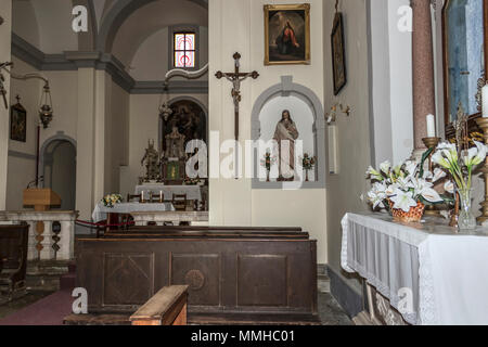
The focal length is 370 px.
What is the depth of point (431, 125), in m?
2.70
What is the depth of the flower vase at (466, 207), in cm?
204.5
